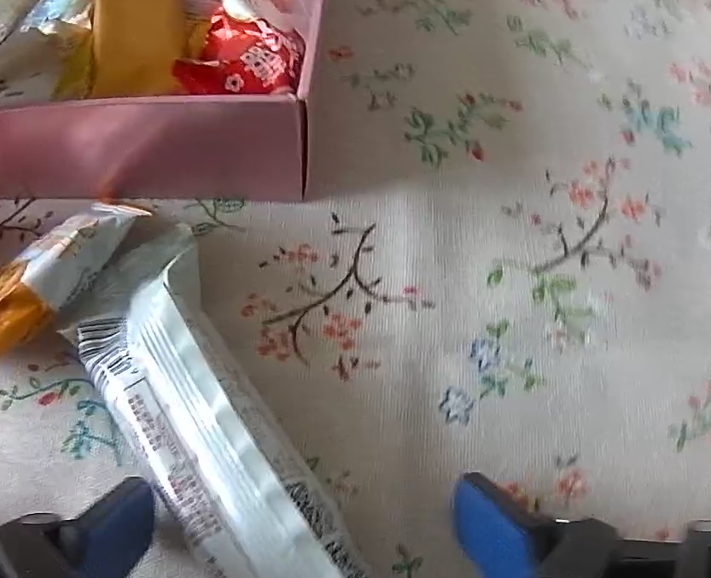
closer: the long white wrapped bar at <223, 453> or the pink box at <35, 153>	long white wrapped bar
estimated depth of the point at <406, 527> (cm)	15.3
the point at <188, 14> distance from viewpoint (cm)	22.5
